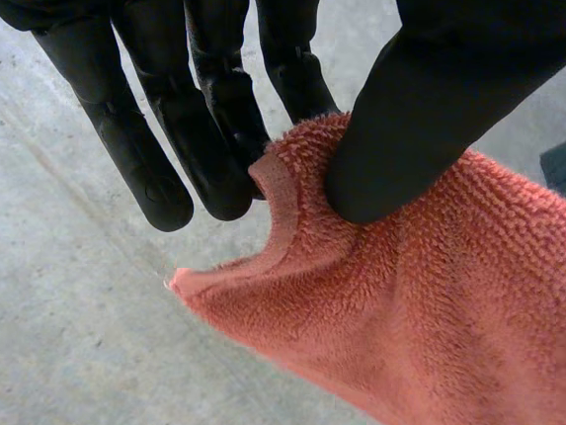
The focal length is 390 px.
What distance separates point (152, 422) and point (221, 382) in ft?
0.405

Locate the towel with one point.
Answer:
(449, 310)

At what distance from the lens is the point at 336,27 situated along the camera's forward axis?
3.347ft

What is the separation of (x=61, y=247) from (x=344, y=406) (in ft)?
1.907

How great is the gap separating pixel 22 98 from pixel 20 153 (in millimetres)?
120

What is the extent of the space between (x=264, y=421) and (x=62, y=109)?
69.4cm

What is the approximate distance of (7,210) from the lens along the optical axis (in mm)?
646

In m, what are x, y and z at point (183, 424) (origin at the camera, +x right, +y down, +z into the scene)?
(-0.162, 0.344, 0.611)

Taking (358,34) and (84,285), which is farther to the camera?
(358,34)

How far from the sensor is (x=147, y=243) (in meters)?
0.705

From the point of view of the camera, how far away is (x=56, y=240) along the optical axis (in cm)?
65.5

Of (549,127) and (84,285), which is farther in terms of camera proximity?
(549,127)

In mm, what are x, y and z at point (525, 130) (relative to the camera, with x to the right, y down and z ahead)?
(669, -226, 1090)

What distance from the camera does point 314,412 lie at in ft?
2.252

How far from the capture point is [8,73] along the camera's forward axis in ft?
2.408

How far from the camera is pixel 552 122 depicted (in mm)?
1134

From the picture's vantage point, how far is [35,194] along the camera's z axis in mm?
671
